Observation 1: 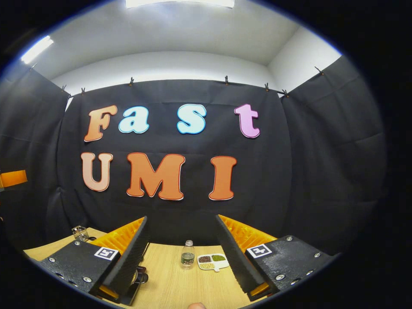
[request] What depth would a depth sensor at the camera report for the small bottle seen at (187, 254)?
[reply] 386 mm.
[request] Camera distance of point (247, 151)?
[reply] 799 mm.
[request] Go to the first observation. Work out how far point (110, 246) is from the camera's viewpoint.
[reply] 58 mm.
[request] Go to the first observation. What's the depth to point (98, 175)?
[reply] 612 mm.
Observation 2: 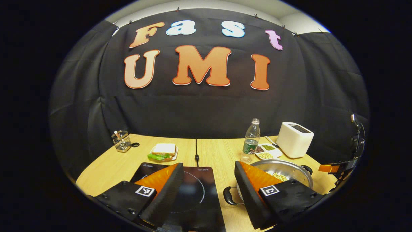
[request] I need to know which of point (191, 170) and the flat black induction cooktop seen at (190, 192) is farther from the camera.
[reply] Point (191, 170).
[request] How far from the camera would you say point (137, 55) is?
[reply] 514 mm.
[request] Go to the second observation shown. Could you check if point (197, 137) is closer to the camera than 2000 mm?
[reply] Yes.
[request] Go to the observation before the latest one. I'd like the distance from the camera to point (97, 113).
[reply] 662 mm.
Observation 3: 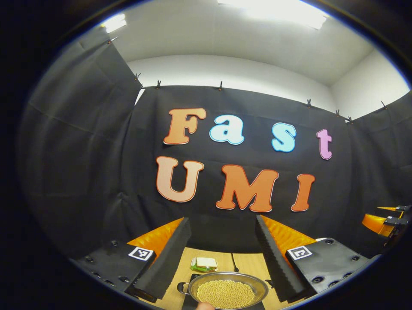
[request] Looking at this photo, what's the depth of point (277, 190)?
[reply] 681 mm.
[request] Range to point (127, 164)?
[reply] 839 mm.
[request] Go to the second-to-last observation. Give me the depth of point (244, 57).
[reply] 566 mm.
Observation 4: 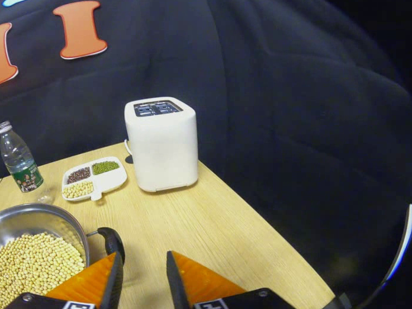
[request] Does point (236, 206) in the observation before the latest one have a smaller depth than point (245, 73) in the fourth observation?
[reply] No.
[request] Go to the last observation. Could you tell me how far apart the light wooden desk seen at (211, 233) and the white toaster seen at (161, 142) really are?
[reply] 165 mm.
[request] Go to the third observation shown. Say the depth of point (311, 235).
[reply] 546 mm.
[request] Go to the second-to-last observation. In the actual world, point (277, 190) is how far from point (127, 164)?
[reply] 973 mm.
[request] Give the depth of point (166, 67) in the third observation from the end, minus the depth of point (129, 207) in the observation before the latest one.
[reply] -210 mm.
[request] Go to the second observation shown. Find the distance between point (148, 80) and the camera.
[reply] 583 mm.
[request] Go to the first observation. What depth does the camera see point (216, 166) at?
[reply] 751 mm.
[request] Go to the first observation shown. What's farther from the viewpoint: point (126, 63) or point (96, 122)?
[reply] Point (126, 63).
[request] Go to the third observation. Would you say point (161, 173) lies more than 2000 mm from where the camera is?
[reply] No.
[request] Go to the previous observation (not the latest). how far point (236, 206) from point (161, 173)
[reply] 513 mm.
